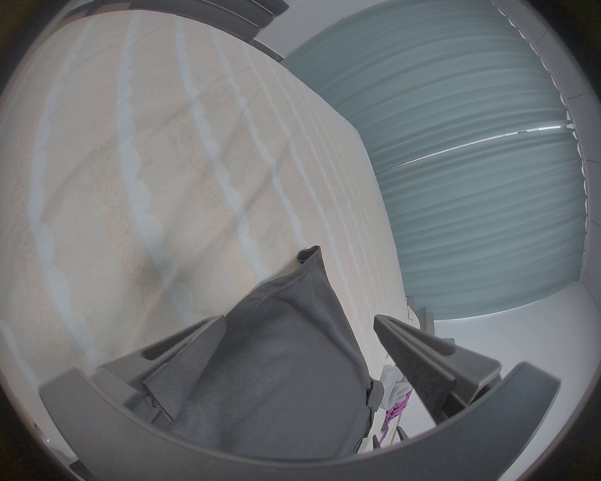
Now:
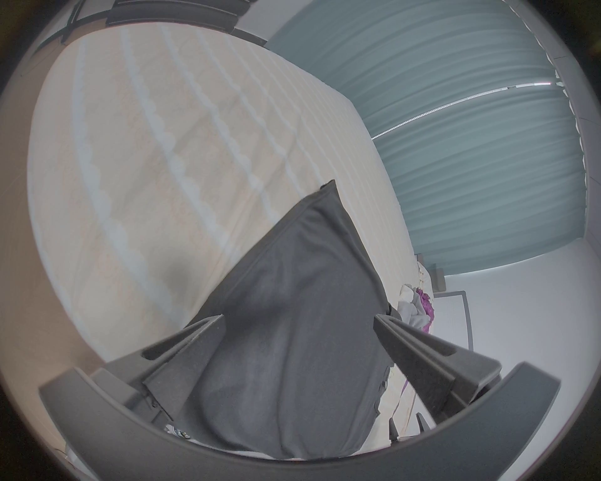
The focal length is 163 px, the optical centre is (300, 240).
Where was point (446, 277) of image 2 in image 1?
[436, 322]
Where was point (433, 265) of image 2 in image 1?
[423, 308]
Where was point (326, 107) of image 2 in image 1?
[329, 134]
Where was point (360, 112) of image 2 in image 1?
[366, 145]
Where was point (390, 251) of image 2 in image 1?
[382, 311]
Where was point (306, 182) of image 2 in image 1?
[274, 251]
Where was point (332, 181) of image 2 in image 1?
[317, 248]
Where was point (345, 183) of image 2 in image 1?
[339, 238]
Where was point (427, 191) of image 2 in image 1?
[426, 233]
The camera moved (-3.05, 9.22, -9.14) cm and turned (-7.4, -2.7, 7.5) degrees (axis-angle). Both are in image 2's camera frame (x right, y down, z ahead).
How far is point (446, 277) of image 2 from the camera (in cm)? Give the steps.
Match in image 1: (436, 322)
Lens distortion: too large to triangulate
Estimated depth: about 150.5 cm
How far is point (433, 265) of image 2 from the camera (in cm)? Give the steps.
Match in image 1: (423, 308)
Lens distortion: too large to triangulate
Estimated depth: about 159.1 cm
